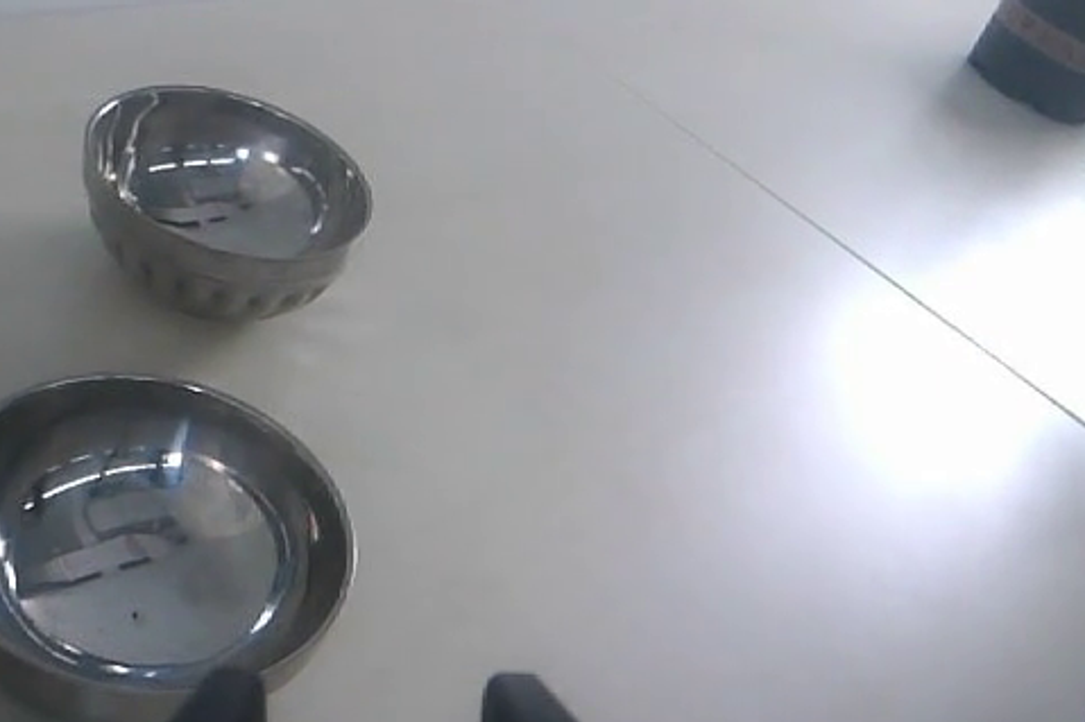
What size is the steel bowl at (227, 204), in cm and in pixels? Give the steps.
Actual size ≈ 12.8 cm
Edge pixels: (87, 138), (340, 264)
Size in the image = √((340 − 87)² + (264 − 138)²) = 283 px
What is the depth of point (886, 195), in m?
0.910
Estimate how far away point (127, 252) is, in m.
0.511
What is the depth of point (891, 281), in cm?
80.7
